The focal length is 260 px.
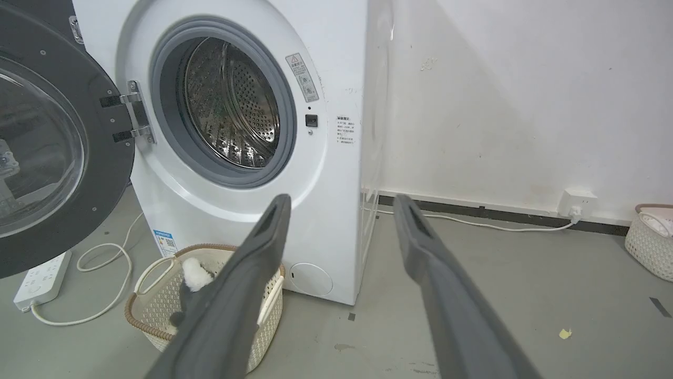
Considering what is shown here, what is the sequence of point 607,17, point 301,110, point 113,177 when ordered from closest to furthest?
point 301,110, point 113,177, point 607,17

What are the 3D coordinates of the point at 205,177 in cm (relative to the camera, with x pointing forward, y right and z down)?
(61.1, -31.0, -2.2)

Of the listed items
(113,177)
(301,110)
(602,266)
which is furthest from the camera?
(602,266)

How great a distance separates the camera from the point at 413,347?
58.1 cm

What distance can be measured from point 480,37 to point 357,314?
867 millimetres

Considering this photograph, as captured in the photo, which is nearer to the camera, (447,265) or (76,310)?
(447,265)

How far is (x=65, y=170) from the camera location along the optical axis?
474mm

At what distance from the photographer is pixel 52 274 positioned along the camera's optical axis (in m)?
0.74

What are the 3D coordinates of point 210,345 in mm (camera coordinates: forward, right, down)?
(56, -28, 35)

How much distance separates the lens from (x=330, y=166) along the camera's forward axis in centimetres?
47.9

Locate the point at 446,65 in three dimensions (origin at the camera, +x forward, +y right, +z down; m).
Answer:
(0.816, 0.353, -0.387)

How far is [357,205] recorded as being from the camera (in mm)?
501

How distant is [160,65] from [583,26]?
107.5 centimetres

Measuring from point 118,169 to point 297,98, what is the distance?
0.43m

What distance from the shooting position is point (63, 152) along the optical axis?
46.6cm

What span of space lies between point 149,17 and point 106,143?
26.4 cm

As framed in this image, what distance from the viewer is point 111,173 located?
1.766ft

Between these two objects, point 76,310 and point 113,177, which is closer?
point 113,177

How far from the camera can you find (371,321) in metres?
0.64

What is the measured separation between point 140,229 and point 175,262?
1.650 feet

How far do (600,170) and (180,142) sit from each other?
1266mm

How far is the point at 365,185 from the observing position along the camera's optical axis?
0.55 meters

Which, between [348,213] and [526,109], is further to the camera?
[526,109]
